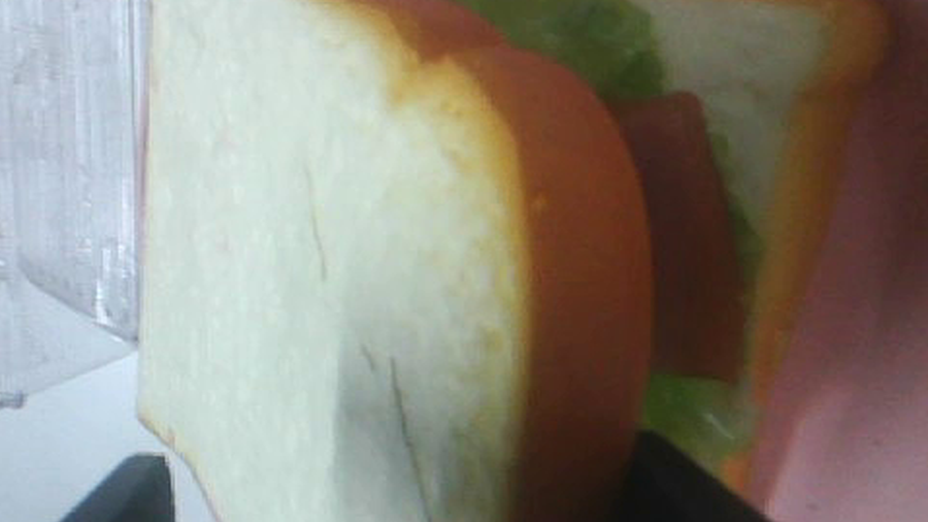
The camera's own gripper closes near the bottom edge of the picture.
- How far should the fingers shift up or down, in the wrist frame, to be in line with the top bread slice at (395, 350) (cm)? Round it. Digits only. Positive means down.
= -2
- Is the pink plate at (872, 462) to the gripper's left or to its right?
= right
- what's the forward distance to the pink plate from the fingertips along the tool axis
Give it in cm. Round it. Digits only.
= 3
